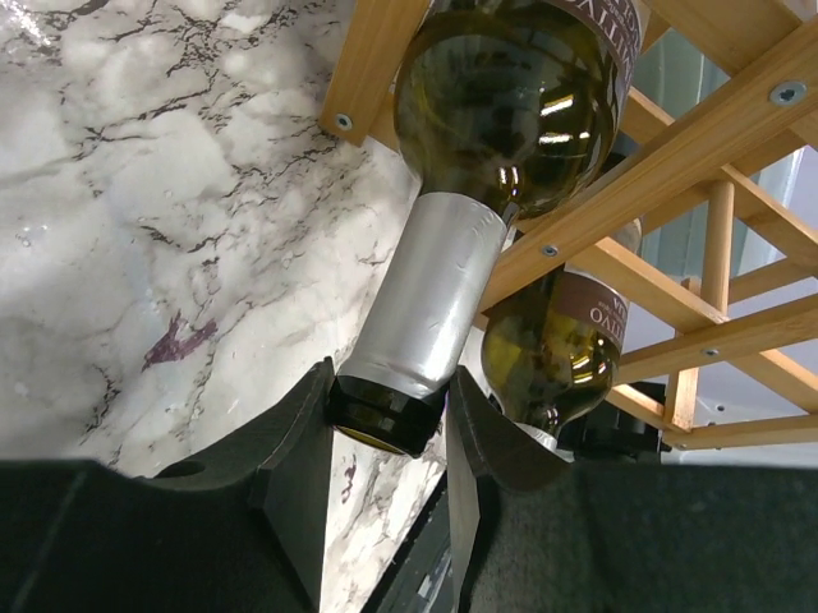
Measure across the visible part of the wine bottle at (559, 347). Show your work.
Actual size ≈ 7.1 cm
Endpoints: (518, 292), (599, 402)
Size in pixels = √((599 - 518)² + (402 - 292)²) = 137 px
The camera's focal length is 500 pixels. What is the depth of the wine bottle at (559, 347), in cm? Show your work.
Distance = focal length × actual size / size in pixels = 500 × 7.1 / 137 = 25.9 cm
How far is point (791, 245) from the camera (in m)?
0.320
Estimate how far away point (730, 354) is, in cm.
24.9
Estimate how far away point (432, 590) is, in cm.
38.9
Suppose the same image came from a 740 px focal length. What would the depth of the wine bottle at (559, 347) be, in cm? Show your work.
Distance = focal length × actual size / size in pixels = 740 × 7.1 / 137 = 38.4 cm
